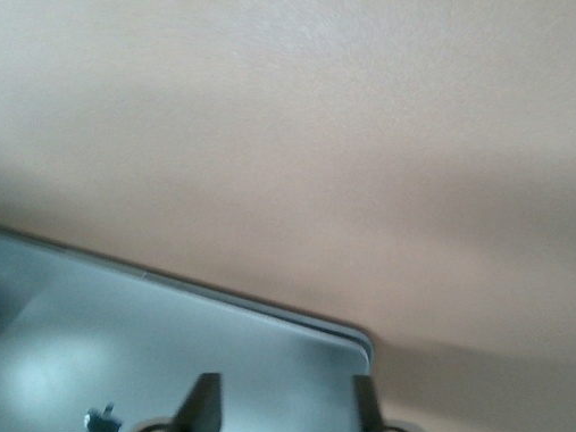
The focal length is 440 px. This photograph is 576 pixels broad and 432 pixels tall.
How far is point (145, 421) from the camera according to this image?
261 millimetres

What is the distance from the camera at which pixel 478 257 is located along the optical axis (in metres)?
0.182

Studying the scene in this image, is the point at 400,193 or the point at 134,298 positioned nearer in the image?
the point at 400,193

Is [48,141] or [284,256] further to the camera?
[48,141]

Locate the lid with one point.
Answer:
(122,349)

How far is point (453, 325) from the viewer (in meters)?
0.192

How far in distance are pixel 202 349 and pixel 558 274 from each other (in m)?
0.175

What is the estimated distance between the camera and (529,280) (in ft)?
0.580

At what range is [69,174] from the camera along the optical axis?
0.246 m

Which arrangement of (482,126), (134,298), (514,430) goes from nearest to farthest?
(482,126)
(514,430)
(134,298)

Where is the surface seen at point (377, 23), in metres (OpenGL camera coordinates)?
(0.036, 0.076, -0.176)

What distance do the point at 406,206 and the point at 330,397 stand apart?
103mm

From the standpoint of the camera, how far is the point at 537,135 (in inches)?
6.48

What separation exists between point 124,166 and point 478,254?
178 millimetres

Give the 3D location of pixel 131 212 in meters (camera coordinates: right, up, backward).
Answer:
(-0.082, 0.002, -0.238)

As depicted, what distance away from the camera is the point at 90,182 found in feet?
0.797

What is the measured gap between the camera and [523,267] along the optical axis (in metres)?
0.177

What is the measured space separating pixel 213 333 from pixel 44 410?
0.150m
